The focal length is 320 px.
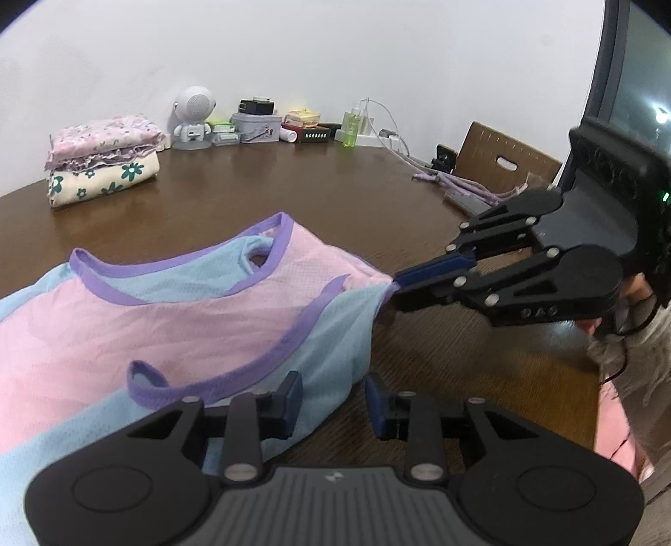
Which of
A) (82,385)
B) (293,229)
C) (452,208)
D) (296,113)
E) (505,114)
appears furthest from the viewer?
(505,114)

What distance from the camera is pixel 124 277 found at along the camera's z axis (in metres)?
0.211

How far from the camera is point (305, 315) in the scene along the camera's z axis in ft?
0.656

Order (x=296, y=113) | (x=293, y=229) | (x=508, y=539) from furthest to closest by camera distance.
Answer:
(x=296, y=113), (x=293, y=229), (x=508, y=539)

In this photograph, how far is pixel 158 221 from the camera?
0.298m

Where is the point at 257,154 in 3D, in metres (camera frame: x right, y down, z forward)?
(-0.150, -0.233, 0.574)

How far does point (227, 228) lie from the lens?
0.309 m

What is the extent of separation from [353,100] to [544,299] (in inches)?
36.10

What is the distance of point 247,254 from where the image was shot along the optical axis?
0.257 m

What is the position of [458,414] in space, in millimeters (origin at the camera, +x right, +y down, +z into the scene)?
(40, 45, 89)

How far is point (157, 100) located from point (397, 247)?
1.845 ft

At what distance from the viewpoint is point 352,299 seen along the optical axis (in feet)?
0.653

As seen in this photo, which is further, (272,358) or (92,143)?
(92,143)

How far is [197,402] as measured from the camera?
0.292ft

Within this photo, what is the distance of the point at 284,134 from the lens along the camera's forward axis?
2.288ft

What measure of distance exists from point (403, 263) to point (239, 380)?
8.31 inches

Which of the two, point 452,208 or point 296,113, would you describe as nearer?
point 452,208

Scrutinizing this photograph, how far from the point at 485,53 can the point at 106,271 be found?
158.0 cm

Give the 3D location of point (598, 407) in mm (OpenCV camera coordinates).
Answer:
(241, 113, 193)

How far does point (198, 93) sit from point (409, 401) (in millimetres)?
637

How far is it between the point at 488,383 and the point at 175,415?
0.204 meters

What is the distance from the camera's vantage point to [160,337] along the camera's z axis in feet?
0.567

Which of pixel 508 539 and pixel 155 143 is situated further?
pixel 155 143
